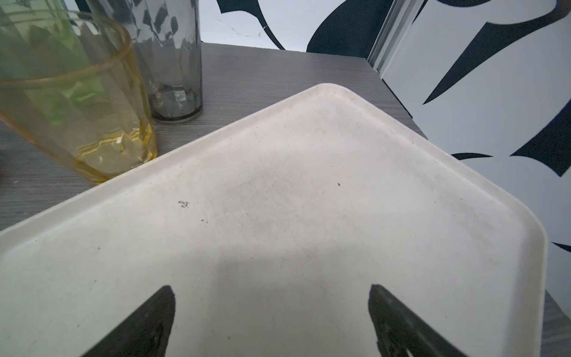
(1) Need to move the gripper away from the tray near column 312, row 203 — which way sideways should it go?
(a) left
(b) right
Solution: a
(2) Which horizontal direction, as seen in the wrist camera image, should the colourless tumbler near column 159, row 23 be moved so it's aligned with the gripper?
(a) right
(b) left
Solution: a
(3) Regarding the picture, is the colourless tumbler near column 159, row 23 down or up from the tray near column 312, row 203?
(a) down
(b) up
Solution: b
